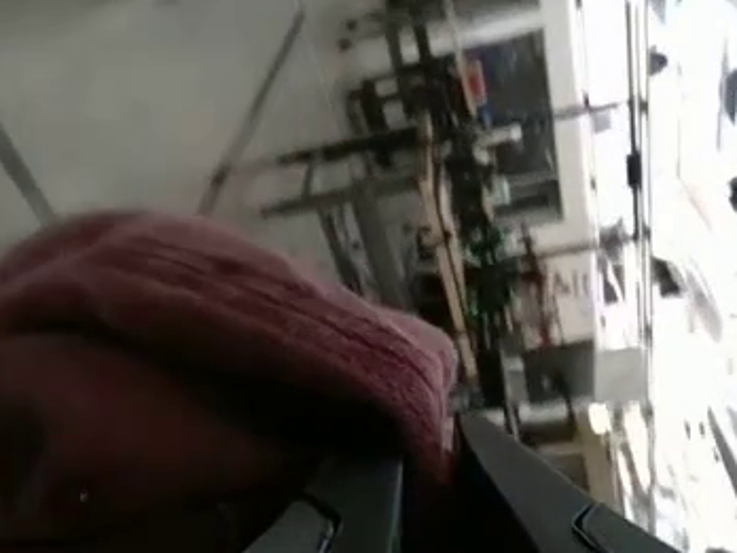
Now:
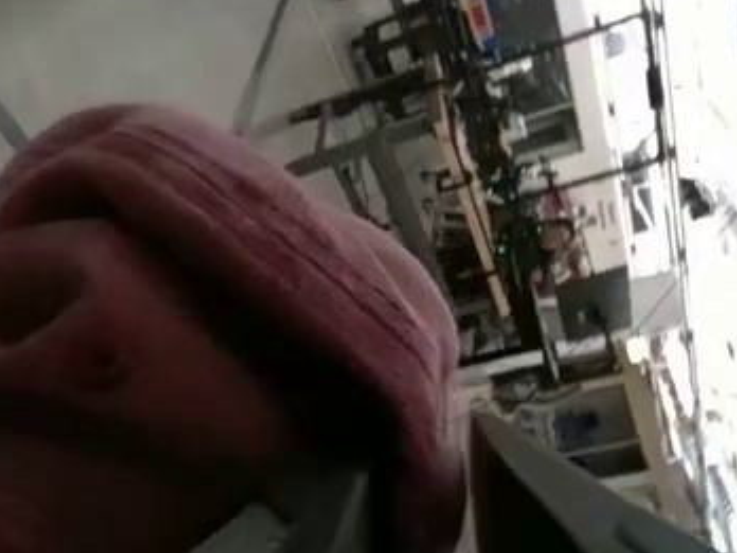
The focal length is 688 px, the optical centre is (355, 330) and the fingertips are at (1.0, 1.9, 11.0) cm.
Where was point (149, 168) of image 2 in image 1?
[134, 271]
